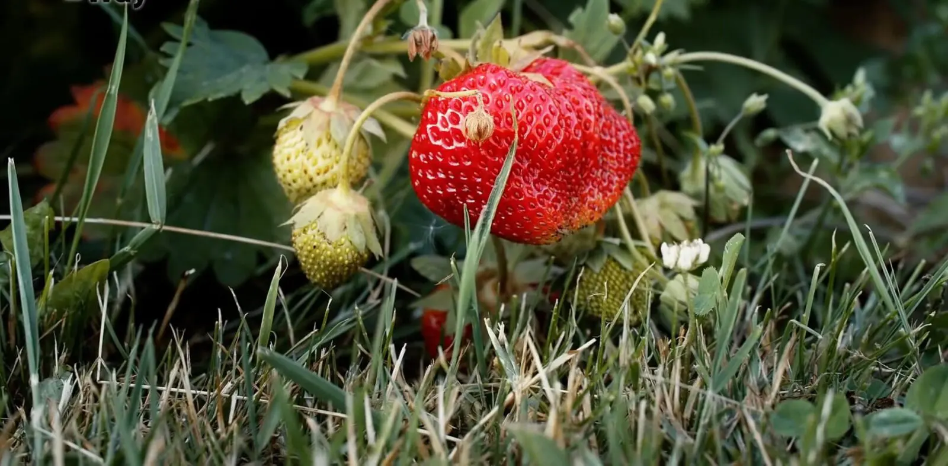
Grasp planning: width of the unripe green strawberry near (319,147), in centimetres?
Approximately 2.1 cm
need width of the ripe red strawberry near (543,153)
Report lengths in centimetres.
Approximately 4.5 cm
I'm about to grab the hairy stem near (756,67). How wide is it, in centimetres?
Approximately 0.2 cm
